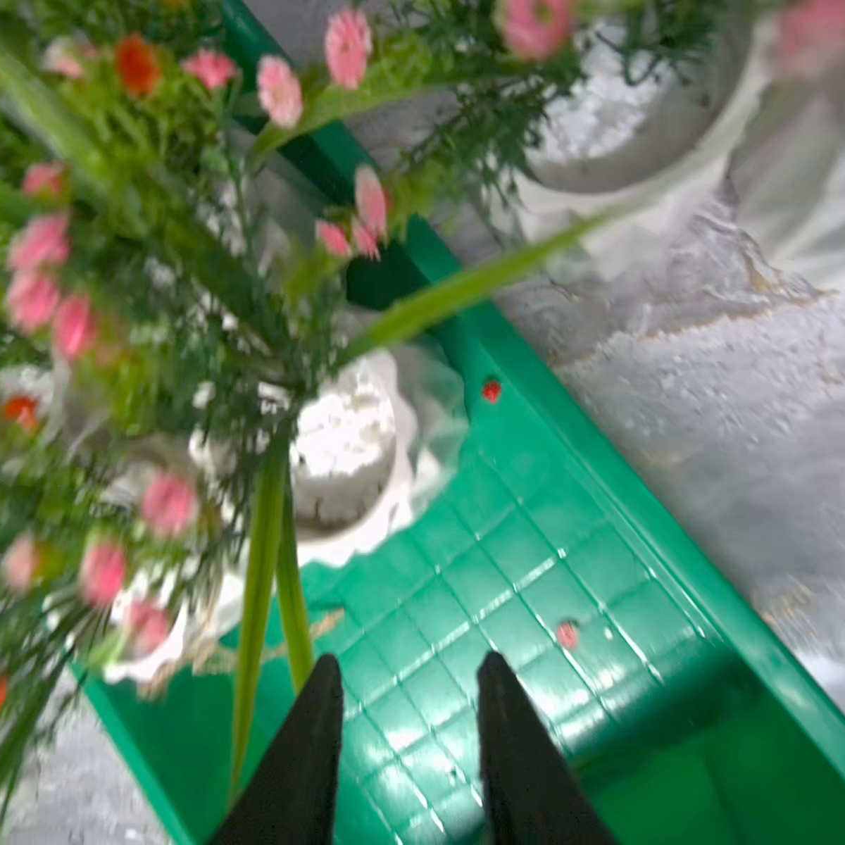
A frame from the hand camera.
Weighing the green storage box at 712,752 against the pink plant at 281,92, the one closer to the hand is the pink plant.
